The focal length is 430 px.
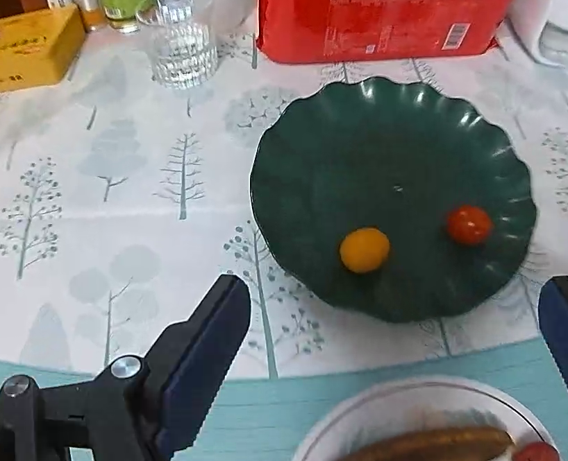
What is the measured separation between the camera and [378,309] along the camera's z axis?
290mm

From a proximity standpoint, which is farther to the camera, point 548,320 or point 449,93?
point 449,93

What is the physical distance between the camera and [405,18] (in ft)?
1.263

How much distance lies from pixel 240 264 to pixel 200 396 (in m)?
0.244

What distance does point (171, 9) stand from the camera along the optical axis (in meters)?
0.448

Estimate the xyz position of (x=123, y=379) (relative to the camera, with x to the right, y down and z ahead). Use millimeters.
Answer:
(-35, 31, 82)

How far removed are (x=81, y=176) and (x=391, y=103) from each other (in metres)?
0.312

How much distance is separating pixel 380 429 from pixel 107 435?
244 millimetres

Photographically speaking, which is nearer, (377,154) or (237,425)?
(237,425)

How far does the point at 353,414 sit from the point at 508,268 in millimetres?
162

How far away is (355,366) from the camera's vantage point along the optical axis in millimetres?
293

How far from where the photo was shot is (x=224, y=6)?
0.448 m

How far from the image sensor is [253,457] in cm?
26.5

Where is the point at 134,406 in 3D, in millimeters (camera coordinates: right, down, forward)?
(-32, 35, 77)

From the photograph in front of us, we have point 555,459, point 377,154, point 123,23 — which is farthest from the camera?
point 123,23

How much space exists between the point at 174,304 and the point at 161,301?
11 millimetres

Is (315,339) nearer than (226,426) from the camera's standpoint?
No

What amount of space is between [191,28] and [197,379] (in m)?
0.382

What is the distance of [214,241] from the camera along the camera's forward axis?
0.346 meters

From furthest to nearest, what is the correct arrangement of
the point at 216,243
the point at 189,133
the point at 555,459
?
1. the point at 189,133
2. the point at 216,243
3. the point at 555,459

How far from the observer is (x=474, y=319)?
0.990ft

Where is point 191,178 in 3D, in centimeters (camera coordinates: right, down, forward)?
(-8.3, -4.4, 37.5)

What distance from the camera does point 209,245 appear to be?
0.344m
